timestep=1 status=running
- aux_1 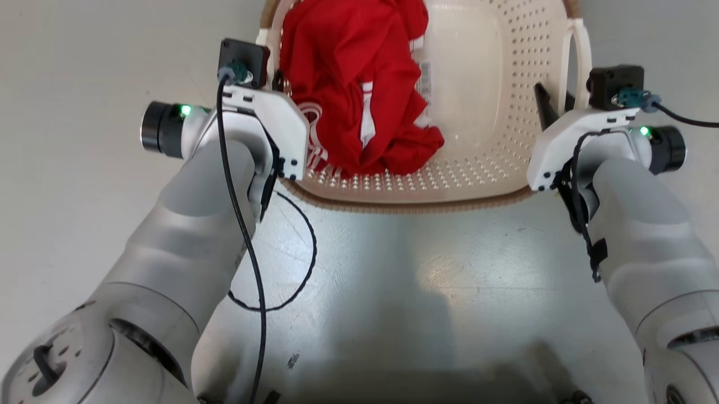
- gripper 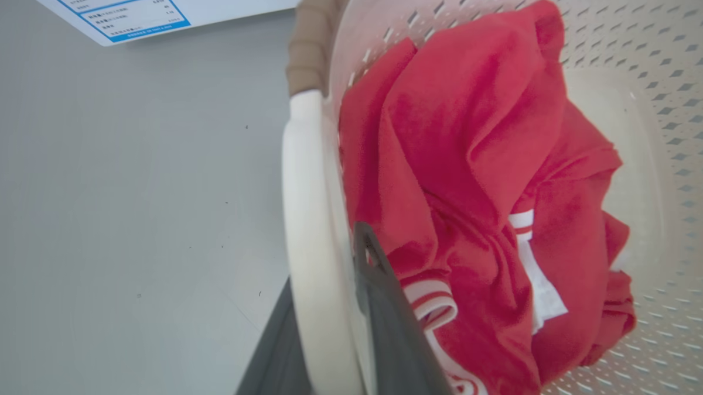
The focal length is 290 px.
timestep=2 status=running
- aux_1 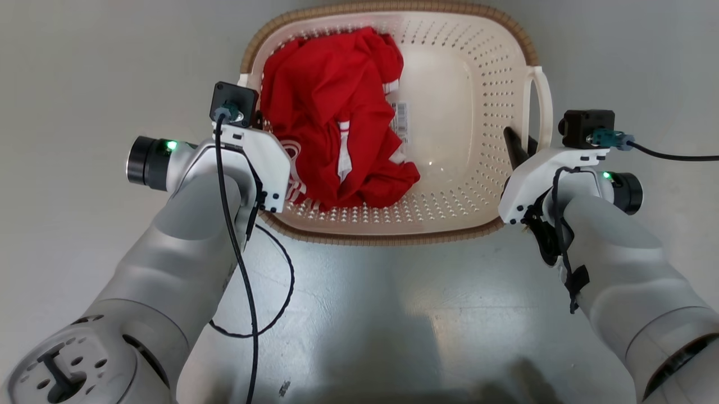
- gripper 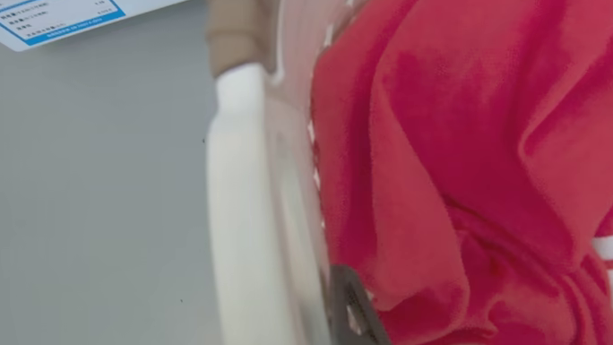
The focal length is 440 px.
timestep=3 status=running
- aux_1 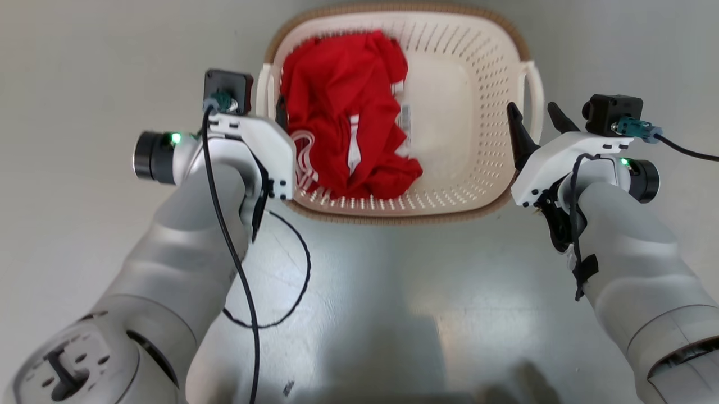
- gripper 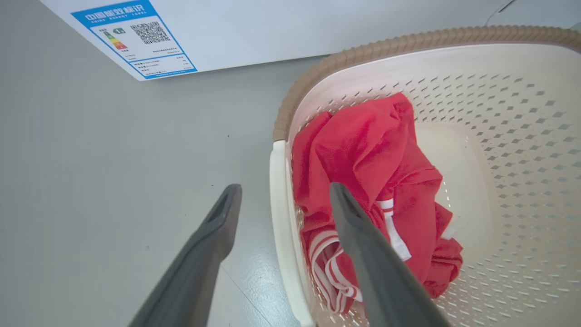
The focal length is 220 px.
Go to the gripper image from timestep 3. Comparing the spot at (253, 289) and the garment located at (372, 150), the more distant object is the spot at (253, 289).
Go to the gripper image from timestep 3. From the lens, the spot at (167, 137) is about 29cm away.
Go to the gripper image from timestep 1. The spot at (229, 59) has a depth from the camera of 24cm.
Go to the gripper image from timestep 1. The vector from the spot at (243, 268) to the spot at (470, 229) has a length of 17cm.
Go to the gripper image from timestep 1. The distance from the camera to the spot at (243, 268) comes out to 23cm.
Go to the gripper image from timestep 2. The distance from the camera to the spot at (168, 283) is 20cm.
